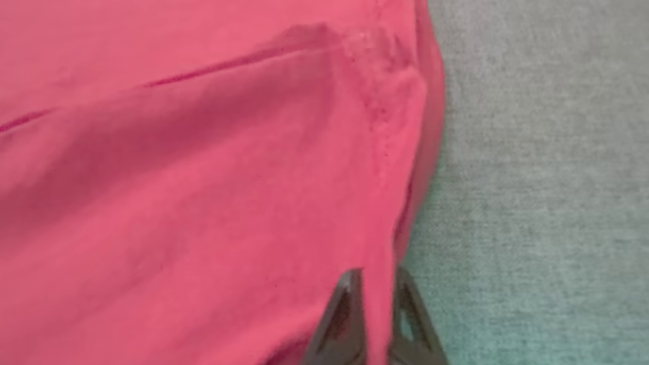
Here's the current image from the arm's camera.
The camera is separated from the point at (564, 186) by 12 cm.
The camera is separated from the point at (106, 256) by 11 cm.
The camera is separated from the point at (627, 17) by 16 cm.
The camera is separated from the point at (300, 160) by 12 cm.
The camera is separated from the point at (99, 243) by 12 cm.
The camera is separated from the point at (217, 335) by 10 cm.
